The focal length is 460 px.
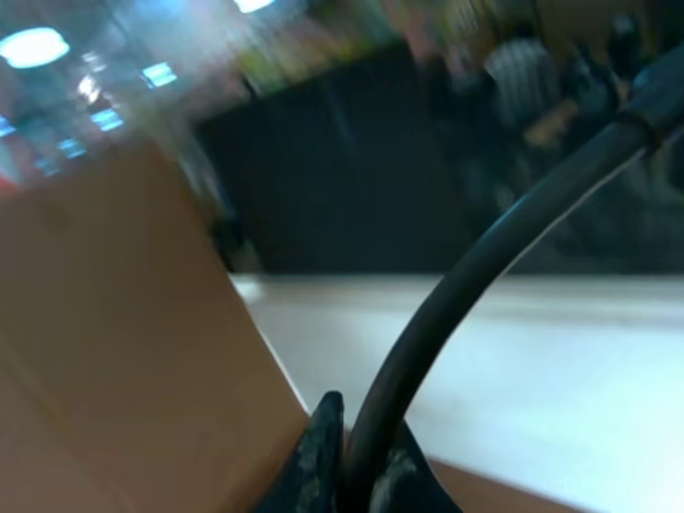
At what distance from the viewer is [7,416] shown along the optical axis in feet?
2.51

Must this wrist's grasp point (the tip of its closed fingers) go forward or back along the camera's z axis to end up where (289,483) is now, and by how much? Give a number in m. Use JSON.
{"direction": "back", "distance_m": 0.035}

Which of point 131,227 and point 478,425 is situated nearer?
point 478,425

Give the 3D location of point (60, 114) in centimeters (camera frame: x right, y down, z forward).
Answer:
(-128.5, -64.9, 213.6)

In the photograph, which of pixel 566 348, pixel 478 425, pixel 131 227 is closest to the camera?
pixel 566 348

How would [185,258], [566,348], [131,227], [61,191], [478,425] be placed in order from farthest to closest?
[185,258] > [131,227] > [61,191] > [478,425] > [566,348]

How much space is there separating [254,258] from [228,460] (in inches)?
18.28

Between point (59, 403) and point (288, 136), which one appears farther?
point (288, 136)

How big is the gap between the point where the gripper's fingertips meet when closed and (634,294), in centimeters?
52.2

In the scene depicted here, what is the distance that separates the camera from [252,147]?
1014 millimetres

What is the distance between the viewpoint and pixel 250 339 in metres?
1.10

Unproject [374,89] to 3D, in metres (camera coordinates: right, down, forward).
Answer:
(0.063, -0.324, 0.889)

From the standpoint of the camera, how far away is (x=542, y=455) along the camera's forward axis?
0.71 metres

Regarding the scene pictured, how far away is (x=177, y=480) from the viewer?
0.96 m

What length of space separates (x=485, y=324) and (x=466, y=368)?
106 mm

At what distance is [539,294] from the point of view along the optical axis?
22.53 inches

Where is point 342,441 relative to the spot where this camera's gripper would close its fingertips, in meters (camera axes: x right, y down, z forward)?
(-0.003, -0.006, -0.022)

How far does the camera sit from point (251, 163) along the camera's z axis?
1.02m

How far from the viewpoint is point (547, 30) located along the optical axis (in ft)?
3.85

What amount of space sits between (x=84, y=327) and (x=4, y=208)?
0.24 metres

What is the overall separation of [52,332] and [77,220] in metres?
0.20

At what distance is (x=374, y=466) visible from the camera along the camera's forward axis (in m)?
0.07

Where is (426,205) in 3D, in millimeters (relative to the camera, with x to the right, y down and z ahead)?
(161, -96, 873)

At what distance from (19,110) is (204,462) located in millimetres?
1884

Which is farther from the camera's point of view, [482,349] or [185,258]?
[185,258]

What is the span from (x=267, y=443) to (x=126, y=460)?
0.34 m

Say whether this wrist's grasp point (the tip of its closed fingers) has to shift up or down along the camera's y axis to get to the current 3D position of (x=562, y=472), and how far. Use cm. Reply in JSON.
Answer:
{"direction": "down", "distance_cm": 29.8}
